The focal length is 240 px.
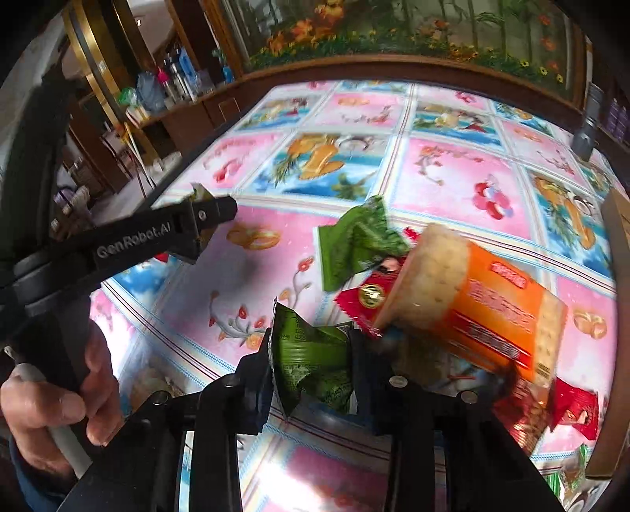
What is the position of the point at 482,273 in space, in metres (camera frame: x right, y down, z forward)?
(0.085, 0.001, 0.099)

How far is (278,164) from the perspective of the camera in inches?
9.96

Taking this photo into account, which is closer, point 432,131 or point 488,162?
point 488,162

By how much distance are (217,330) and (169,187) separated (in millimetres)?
269

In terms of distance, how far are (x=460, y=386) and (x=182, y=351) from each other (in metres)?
0.182

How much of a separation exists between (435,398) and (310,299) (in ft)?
0.326

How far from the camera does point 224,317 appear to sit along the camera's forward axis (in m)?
0.161

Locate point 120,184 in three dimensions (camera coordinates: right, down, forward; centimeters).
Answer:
(-279.4, -128.5, 254.6)

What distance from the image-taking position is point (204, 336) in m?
0.156

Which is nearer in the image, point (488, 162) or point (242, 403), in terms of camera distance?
point (242, 403)

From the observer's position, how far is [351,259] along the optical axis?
0.142 metres

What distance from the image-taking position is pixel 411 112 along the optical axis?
0.903 ft

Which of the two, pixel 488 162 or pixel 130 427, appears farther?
pixel 488 162

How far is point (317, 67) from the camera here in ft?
2.757

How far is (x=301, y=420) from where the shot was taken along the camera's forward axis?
114 millimetres

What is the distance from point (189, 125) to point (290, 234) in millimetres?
1484

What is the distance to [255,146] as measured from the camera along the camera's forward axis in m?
0.295

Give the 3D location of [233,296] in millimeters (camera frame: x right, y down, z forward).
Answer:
(-57, 18, 169)

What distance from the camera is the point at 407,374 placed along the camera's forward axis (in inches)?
4.51

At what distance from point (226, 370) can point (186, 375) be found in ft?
0.112

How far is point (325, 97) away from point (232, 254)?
345 millimetres

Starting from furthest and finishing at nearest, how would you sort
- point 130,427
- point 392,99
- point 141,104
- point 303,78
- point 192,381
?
point 141,104
point 303,78
point 392,99
point 192,381
point 130,427

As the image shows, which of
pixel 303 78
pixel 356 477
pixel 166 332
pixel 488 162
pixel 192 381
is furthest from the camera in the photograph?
pixel 303 78
